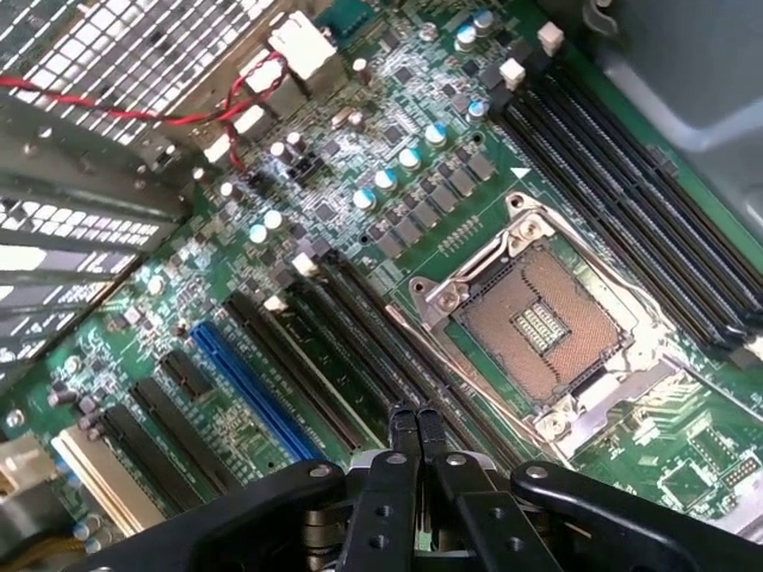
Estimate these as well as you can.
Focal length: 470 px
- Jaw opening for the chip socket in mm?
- 59 mm.
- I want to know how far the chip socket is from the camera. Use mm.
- 203 mm.
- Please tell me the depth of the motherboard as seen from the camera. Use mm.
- 205 mm.
